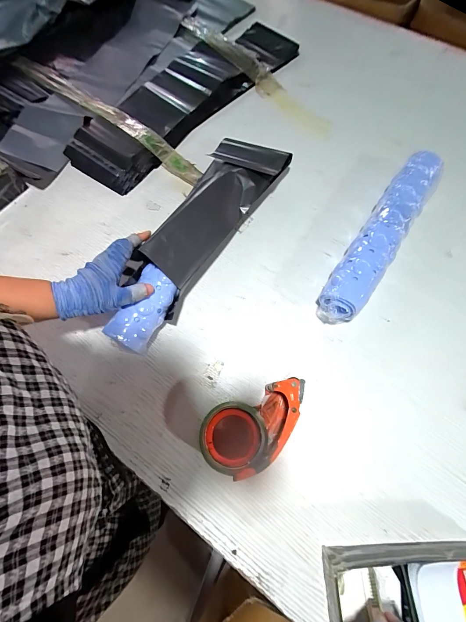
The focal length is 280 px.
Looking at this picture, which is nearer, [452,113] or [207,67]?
[207,67]

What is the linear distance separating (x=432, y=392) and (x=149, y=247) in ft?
1.612

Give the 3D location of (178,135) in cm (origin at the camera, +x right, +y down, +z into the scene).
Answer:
(-12.5, -40.5, 64.9)

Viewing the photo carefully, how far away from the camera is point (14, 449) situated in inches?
7.45

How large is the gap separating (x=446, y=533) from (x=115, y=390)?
502 mm

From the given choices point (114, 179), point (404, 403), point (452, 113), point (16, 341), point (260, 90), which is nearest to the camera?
point (16, 341)

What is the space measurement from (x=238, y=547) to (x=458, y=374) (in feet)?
1.369

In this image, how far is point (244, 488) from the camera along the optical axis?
0.395 meters

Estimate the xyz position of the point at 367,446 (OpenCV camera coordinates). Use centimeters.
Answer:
(19.8, 19.8, 41.4)

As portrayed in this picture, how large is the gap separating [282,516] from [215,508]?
9.1cm

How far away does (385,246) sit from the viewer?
45.4 centimetres

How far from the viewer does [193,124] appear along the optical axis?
65.7 cm

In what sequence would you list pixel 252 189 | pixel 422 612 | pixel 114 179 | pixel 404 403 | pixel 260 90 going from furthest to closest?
pixel 260 90 → pixel 114 179 → pixel 252 189 → pixel 404 403 → pixel 422 612

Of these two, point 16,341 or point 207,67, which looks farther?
point 207,67

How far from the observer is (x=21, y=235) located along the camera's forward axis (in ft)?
1.769

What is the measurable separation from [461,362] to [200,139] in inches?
26.67

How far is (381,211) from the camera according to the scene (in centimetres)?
48.2

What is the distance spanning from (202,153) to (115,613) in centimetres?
150.1

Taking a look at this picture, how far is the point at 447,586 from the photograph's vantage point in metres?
0.325

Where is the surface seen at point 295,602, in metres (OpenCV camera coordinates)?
(0.078, 0.362, 0.350)

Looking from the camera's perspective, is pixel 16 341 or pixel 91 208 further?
pixel 91 208

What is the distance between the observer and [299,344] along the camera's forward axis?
1.534ft

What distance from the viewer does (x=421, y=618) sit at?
315 millimetres
